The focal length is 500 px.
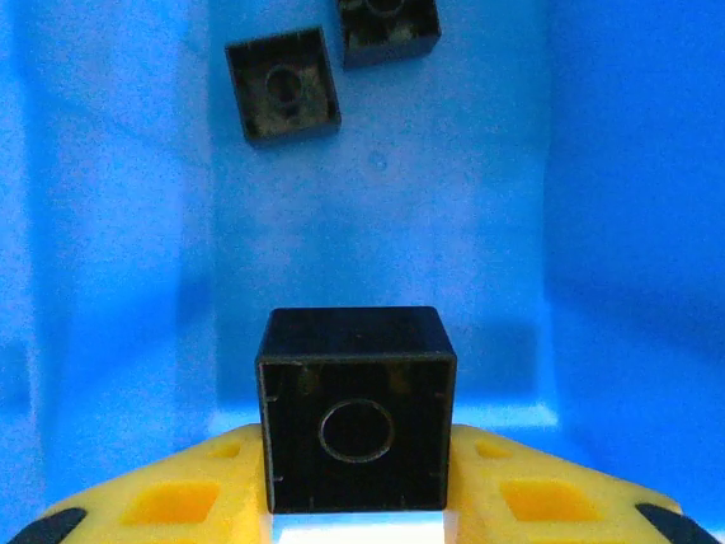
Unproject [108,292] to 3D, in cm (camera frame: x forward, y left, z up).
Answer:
(10.6, 5.5, -0.5)

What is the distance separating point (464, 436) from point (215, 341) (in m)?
0.124

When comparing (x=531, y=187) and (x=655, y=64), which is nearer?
(x=655, y=64)

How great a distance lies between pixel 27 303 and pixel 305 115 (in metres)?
0.114

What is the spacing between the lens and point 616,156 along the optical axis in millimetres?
145

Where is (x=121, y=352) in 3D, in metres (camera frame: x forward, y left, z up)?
(0.111, 0.054, -0.018)

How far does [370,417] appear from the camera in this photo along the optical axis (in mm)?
85

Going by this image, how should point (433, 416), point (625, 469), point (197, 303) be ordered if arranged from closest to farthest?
point (433, 416) → point (625, 469) → point (197, 303)

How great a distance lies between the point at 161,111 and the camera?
0.453 feet

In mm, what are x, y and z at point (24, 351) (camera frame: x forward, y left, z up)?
(79, 54, -13)

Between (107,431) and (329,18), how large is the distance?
0.505 feet

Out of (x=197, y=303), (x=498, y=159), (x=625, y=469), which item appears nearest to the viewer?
(x=625, y=469)

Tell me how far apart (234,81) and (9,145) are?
9.0cm

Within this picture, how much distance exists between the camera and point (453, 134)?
0.614 ft

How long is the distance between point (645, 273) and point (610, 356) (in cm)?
3.0

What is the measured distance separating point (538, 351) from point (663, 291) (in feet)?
0.240

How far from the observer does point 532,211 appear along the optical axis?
7.53 inches

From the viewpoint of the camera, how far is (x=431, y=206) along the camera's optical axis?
0.189m

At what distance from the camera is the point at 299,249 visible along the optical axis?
0.187 m

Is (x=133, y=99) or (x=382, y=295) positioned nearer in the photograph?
(x=133, y=99)

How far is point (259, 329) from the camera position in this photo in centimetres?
18.8

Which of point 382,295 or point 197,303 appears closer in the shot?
point 197,303

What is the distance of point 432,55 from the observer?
0.605 ft
